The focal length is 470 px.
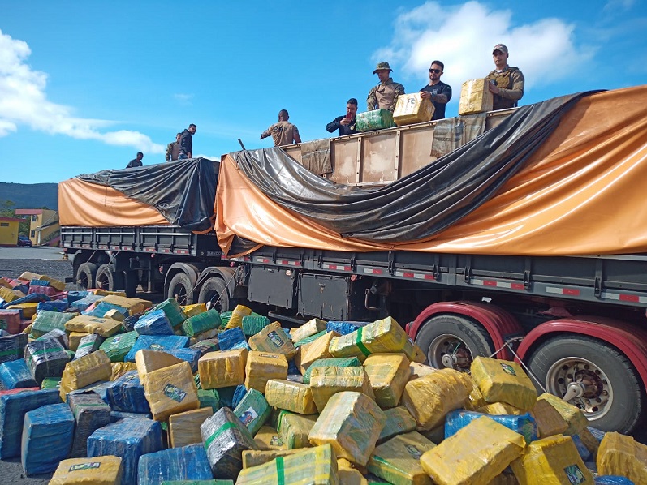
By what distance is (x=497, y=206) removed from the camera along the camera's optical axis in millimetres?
4822

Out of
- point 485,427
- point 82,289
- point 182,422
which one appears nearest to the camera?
point 485,427

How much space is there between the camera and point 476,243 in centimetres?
489

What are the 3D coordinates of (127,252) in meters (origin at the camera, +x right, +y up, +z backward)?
(-4.96, -0.26, -11.86)

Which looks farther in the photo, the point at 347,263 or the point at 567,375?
the point at 347,263

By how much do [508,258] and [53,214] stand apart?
146 ft

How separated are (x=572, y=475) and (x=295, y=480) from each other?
177cm

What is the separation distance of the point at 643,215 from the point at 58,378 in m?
6.12

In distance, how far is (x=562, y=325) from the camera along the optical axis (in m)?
4.42

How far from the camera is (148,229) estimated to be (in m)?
10.5

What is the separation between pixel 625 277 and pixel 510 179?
1.37m

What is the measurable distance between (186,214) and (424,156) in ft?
17.1

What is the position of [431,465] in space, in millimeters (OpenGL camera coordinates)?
(668, -1378, -2893)

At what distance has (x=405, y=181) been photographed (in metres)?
5.49

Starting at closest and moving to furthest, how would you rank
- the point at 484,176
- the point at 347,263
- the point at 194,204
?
the point at 484,176
the point at 347,263
the point at 194,204

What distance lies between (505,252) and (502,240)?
0.12 m

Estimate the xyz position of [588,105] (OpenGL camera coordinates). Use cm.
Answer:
(244, 126, -430)

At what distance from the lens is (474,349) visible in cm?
504

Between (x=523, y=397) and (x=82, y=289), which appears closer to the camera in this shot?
(x=523, y=397)

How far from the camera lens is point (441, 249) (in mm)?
5192

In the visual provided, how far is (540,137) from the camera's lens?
4.51m

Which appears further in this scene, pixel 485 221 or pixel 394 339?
pixel 485 221

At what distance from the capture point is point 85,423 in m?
3.95
